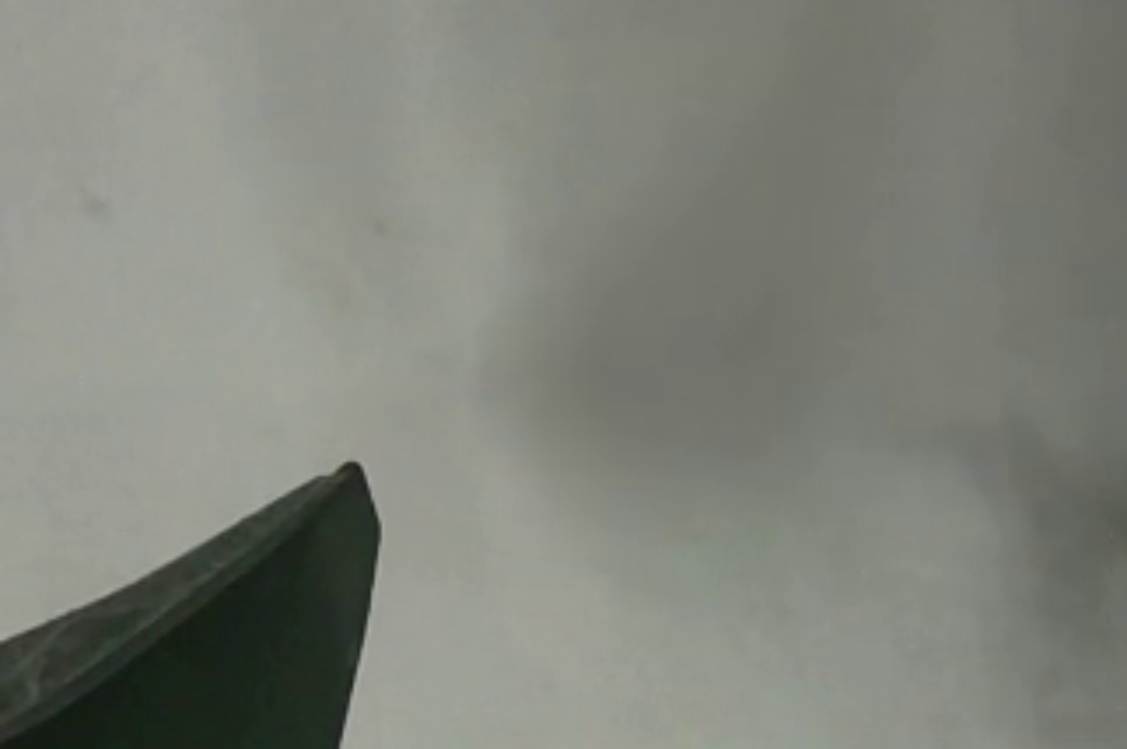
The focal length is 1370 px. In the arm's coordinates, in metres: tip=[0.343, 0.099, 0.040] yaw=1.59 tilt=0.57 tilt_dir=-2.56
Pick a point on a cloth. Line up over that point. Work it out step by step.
Cloth: at (757, 36)
Spot straight below the gripper: (832, 396)
Offset right in the image ≈ -0.009 m
Offset up in the image ≈ 0.045 m
Image right, in the arm's axes = (cos(yaw), sin(yaw)) = (cos(1.59), sin(1.59)) = (-0.019, 1.000)
Image up, in the arm's axes = (-sin(yaw), cos(yaw)) = (-1.000, -0.019)
Move = offset right × image right + offset up × image up = -0.009 × (-0.019, 1.000) + 0.045 × (-1.000, -0.019) = (-0.045, -0.010) m
Target = tip + move = (0.343, 0.099) + (-0.045, -0.010) = (0.298, 0.089) m
Length of the move = √((-0.045)² + (-0.010)²) = 0.046 m
Lined up before the move (within 0.02 m)? 0.046 ≥ 0.02, so no
